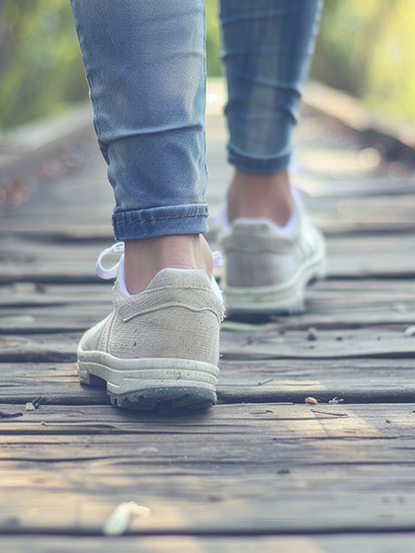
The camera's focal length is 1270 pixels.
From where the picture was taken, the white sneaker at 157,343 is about 36.2 in away.
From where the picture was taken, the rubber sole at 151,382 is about 35.9 in away.
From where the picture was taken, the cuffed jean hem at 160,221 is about 35.6 in away.
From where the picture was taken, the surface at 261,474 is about 32.7 in away.
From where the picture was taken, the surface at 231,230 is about 47.6 in away.
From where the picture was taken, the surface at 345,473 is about 32.8 in away.
